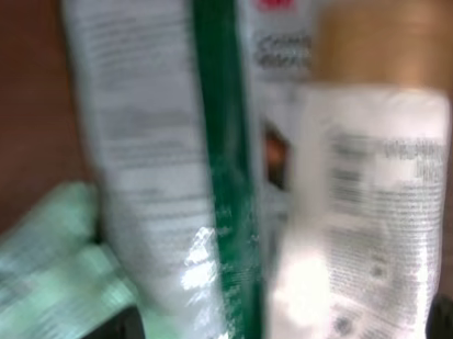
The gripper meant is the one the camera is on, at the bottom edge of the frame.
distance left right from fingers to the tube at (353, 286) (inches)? It's 1.3 inches right.
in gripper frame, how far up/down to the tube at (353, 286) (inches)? It's 1.1 inches down in the gripper's frame.
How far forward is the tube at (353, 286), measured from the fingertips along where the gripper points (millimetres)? 47 millimetres.
